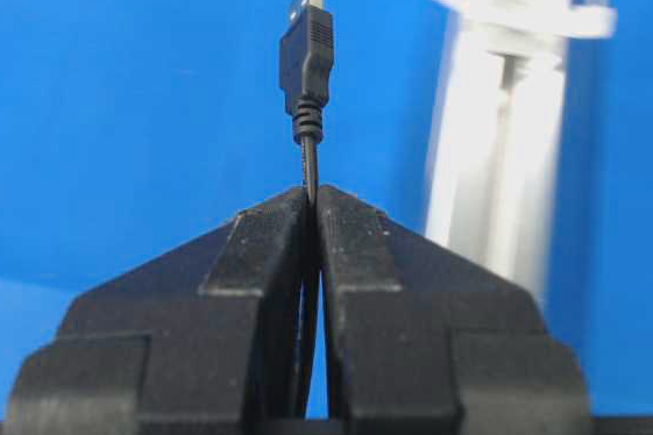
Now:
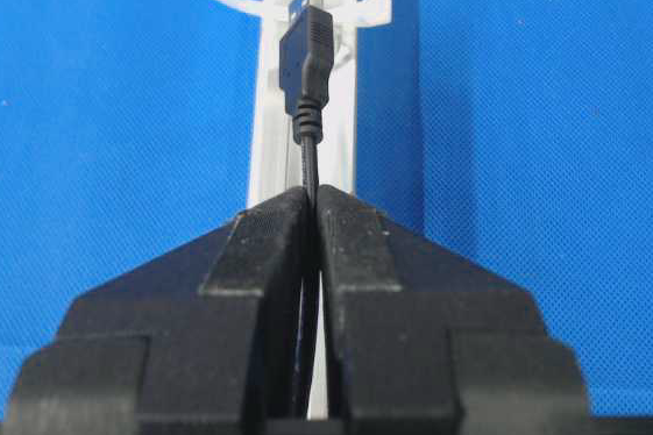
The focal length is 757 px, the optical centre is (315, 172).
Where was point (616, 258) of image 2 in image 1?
out of view
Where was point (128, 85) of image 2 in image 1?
hidden
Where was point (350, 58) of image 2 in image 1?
[559, 69]
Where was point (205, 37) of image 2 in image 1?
[388, 30]
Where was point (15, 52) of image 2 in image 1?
[200, 25]
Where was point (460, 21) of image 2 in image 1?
[649, 41]
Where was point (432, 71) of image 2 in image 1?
[618, 89]
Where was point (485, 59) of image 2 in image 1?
out of view
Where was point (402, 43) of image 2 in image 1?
[588, 57]
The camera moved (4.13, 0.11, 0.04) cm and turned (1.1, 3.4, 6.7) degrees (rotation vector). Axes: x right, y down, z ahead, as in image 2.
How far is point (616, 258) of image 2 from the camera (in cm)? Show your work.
Match in image 1: out of view, so can't triangulate
Depth ≈ 22.6 cm
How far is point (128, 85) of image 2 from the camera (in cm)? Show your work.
Match in image 1: hidden, so can't triangulate
Depth ≈ 24.9 cm
